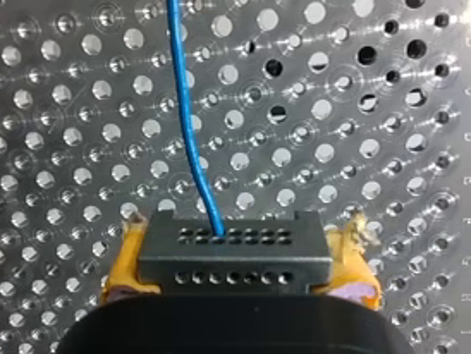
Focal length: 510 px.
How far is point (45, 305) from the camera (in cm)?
28.8
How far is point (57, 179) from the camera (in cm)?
26.0
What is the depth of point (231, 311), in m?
0.087
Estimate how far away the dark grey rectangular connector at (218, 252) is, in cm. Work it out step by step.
Real size ≈ 4.4 cm
Edge pixels: (141, 252), (329, 252)
Apparent size = 329 − 141 = 188 px
Distance = focal length × real size ÷ apparent size = 510 × 4.4 ÷ 188 = 11.9 cm
